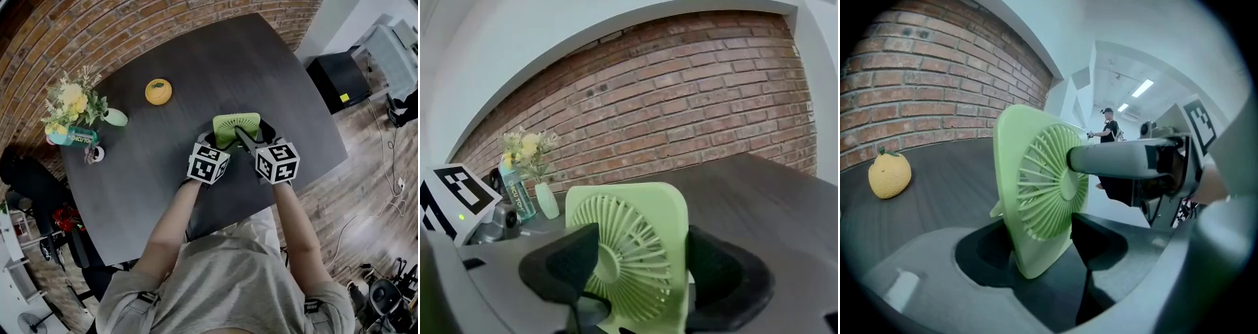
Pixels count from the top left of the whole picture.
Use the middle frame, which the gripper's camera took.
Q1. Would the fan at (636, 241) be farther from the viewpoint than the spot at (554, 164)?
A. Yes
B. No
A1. B.

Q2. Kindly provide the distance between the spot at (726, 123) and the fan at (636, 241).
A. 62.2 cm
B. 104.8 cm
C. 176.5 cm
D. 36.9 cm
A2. A.

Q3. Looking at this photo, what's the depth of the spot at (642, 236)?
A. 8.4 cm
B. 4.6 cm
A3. A.

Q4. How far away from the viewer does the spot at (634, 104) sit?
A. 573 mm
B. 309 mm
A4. A.

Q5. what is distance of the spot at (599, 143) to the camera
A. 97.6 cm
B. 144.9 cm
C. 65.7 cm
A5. C.

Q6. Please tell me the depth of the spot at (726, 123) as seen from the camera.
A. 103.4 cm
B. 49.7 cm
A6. B.

